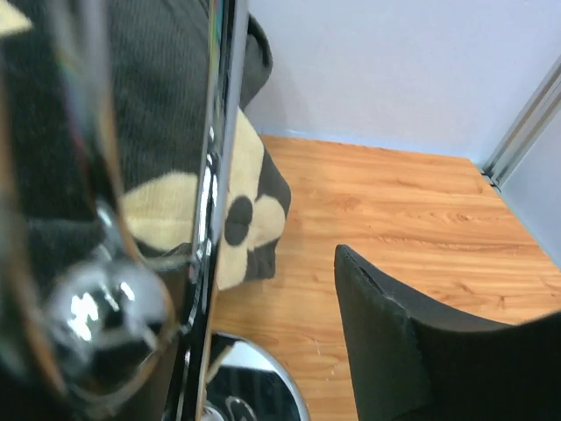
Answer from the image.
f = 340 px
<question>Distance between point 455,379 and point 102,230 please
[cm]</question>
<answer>roughly 14.4 cm</answer>
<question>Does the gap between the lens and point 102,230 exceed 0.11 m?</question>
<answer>Yes</answer>
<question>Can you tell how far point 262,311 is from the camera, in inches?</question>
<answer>The depth is 11.7 in.</answer>
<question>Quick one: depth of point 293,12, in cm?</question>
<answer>42.4 cm.</answer>
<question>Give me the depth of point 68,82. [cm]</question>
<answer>I'd say 15.2 cm.</answer>
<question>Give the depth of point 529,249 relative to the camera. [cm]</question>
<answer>42.2 cm, roughly.</answer>
